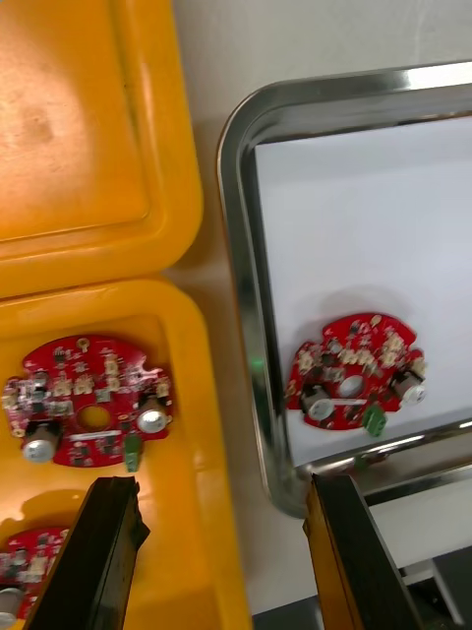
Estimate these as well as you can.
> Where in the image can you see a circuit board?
(357, 373)
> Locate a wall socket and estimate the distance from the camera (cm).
not in view
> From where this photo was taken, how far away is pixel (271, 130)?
20.4 centimeters
